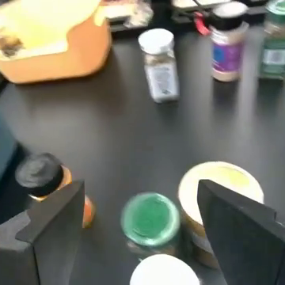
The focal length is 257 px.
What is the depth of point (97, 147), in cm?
41.5
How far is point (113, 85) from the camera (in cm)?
50.8
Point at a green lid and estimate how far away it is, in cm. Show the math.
Position in the image: (148, 218)
Opposite edges: (120, 220), (180, 220)
Apparent size = 180 - 120 = 60 px
Physical size: about 4.7 cm
Distance = focal length * physical size / apparent size = 257 * 4.7 / 60 = 20.1 cm
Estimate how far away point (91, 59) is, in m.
0.52
